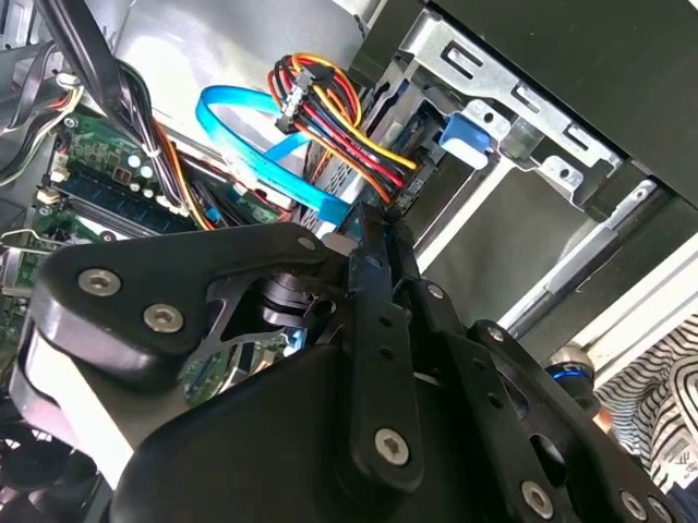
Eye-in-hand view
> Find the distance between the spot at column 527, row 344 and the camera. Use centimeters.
17.3 centimeters
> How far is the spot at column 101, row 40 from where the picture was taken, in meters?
0.157 meters
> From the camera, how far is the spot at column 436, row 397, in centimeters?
8.8 centimeters
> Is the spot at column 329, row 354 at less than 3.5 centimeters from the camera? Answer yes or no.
No
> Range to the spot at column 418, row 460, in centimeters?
6.3 centimeters
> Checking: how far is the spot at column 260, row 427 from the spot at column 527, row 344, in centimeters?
13.8 centimeters
